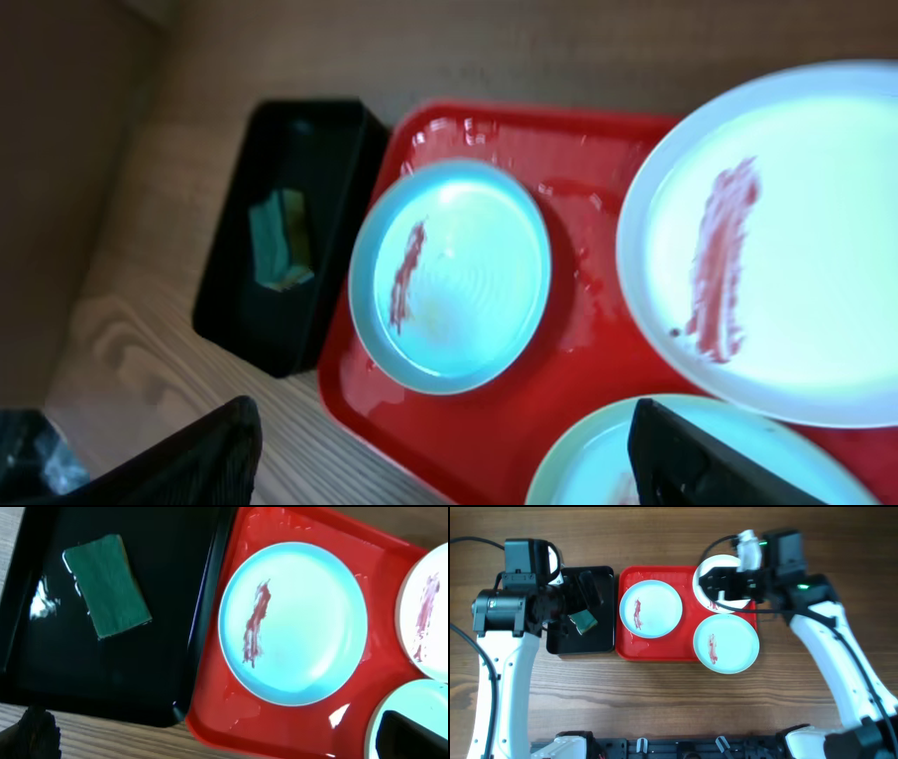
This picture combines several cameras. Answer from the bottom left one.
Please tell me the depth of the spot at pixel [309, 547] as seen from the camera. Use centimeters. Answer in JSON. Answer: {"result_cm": 36.8}
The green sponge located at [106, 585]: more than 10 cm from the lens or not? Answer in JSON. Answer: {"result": true}
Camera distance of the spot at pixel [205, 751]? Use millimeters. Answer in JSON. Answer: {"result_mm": 368}
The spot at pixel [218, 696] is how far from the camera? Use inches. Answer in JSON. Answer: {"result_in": 14.5}
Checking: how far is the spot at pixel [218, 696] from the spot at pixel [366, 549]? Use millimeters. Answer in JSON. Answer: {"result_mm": 262}
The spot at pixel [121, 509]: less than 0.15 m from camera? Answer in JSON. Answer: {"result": false}
